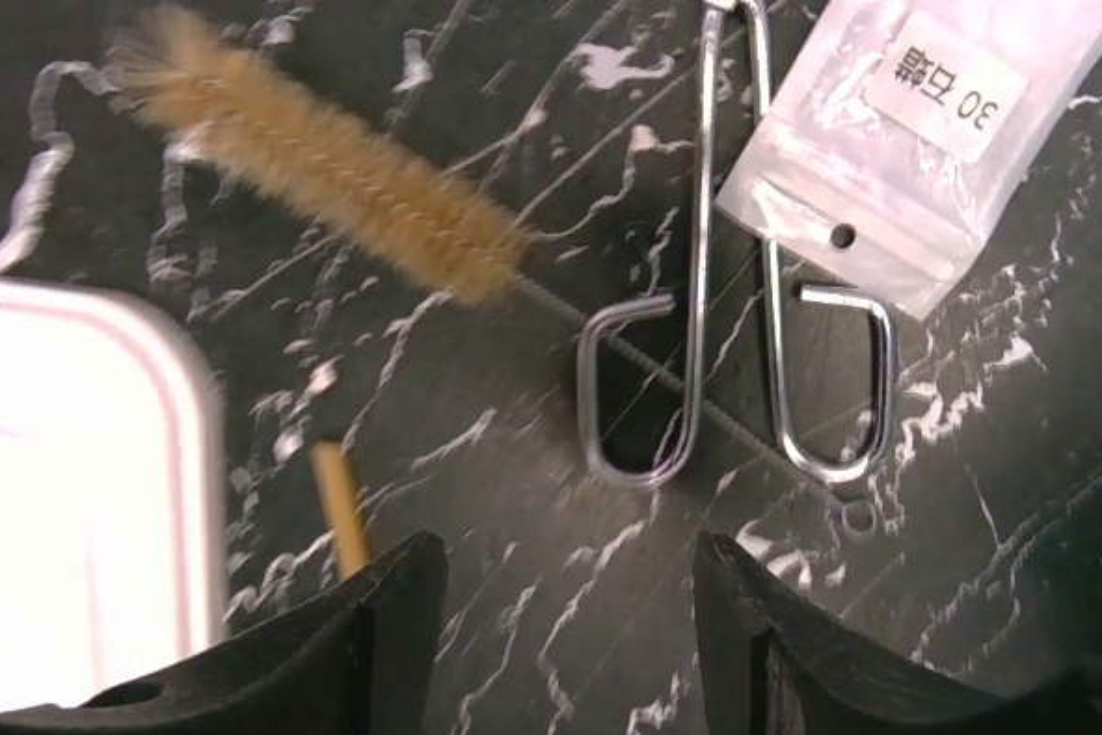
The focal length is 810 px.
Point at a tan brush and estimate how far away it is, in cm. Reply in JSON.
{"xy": [278, 138], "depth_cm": 18.1}
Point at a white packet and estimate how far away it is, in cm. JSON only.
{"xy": [931, 84], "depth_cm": 17.2}
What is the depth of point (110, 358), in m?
0.214
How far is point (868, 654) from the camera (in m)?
0.088
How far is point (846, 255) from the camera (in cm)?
18.8
